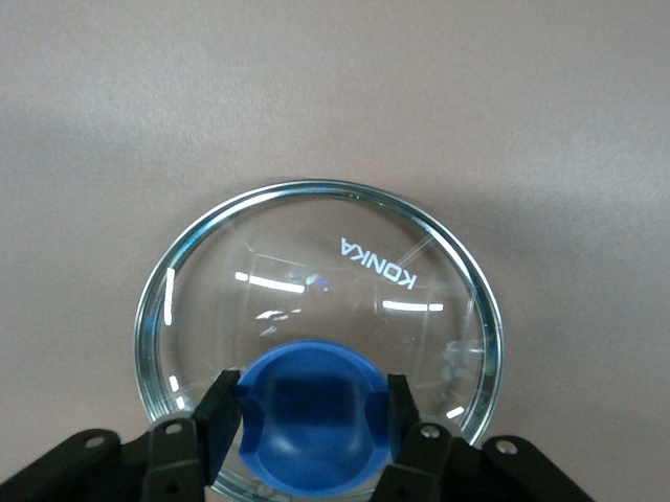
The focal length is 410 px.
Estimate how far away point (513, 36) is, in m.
0.178
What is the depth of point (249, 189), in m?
0.193
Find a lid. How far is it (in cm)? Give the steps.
Pixel: (338, 261)
Edges: (144, 293), (500, 319)
Span in pixels = √((500 - 144)² + (319 - 293)²) = 357 px
Actual span ≈ 16.8 cm
Distance = focal length × actual span / span in pixels = 410 × 16.8 / 357 = 19.3 cm
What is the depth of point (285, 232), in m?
0.190
